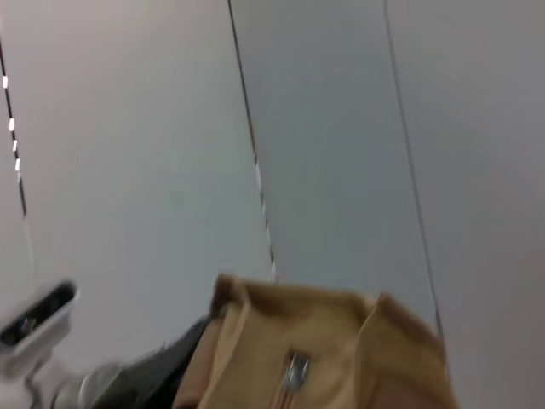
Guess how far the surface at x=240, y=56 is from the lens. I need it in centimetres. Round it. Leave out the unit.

99

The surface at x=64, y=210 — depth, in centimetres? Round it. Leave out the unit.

83

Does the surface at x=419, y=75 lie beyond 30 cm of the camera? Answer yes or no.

Yes

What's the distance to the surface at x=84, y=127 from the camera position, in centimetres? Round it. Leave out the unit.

85

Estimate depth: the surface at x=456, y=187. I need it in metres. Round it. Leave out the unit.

0.61

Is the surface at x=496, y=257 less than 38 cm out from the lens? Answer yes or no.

No

